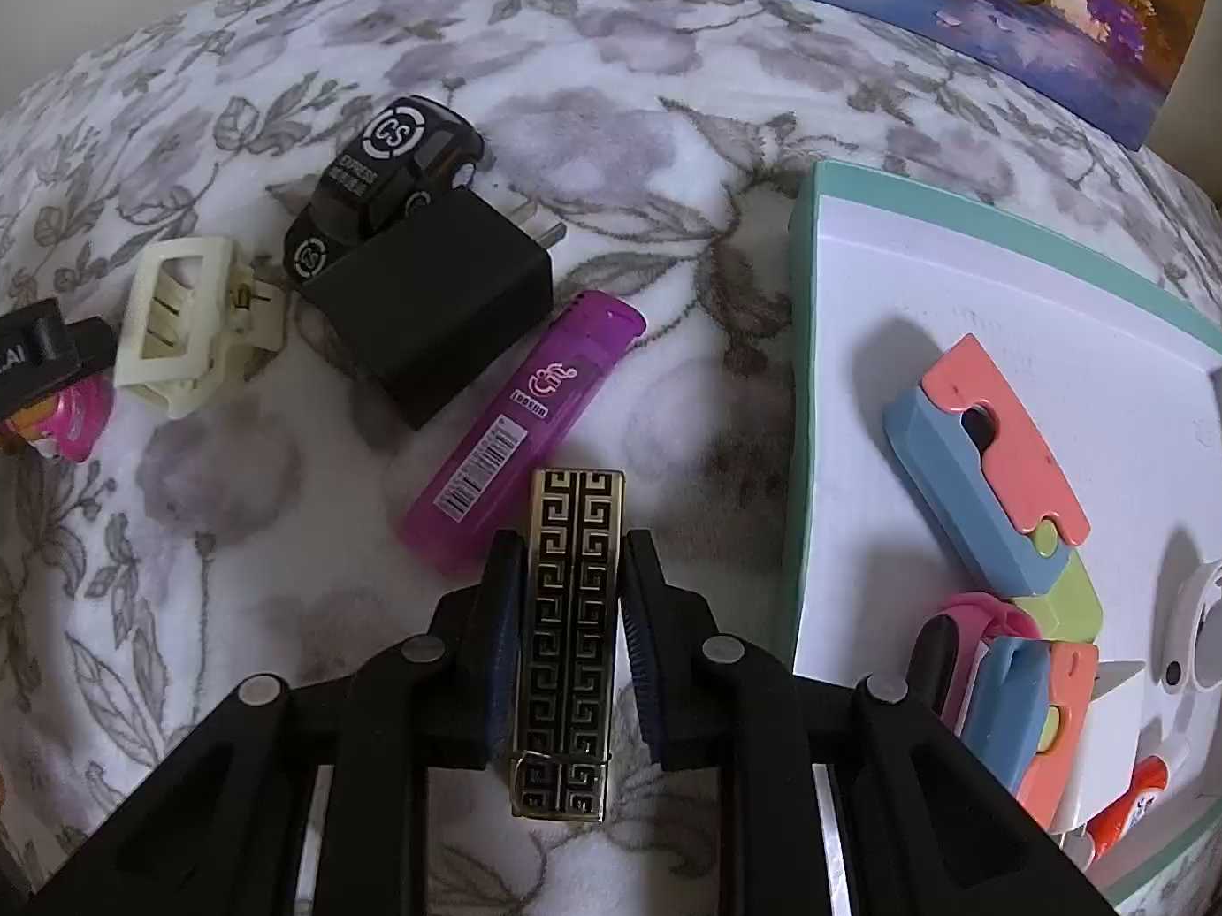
Out of the translucent purple plastic lighter at pixel (x=526, y=416) and the black-and-gold key-patterned metal lighter at pixel (x=569, y=629), which is closer in?
black-and-gold key-patterned metal lighter

how long is the translucent purple plastic lighter at pixel (x=526, y=416)
(Unit: cm) Leave out the unit.
8.0

How wide do my fingers need to spread to hold the translucent purple plastic lighter at pixel (x=526, y=416)? (Unit: cm) Leave out the unit.
1.9

How far is the floral fleece blanket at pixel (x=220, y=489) from where the picture was taken? (Unit: cm) Leave out the unit.
13.6

If I drew a straight line from the black-and-gold key-patterned metal lighter at pixel (x=569, y=629) to the floral fleece blanket, how long would it be? (Unit: cm) Leave out the unit.
10.9

